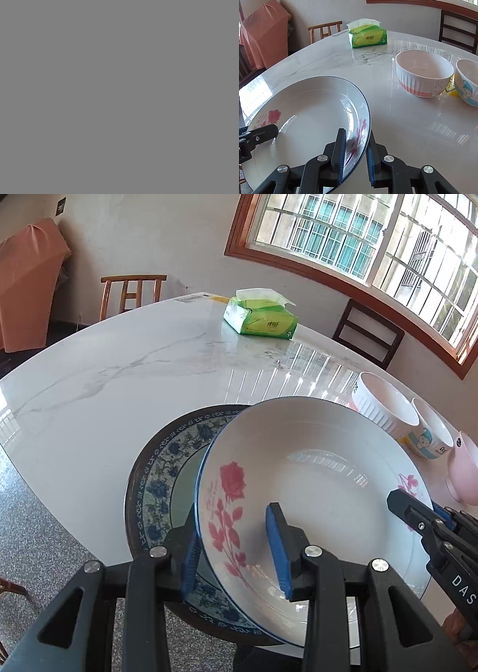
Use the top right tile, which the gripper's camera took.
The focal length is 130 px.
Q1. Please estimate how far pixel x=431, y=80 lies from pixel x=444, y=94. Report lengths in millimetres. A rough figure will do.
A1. The distance is about 90 millimeters.

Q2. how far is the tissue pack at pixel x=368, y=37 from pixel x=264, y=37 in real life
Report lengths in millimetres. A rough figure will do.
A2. I'd say 1892 millimeters.

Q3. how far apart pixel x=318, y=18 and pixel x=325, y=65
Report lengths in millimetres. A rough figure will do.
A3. approx 1530 millimeters

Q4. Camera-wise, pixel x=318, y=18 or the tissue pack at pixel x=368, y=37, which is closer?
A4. That would be the tissue pack at pixel x=368, y=37.

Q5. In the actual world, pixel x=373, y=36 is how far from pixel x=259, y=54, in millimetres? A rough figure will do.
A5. roughly 2010 millimeters

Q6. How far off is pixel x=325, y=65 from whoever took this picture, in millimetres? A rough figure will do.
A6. That's 378 millimeters.

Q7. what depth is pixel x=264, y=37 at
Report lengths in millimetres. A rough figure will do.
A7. Approximately 1453 millimeters.

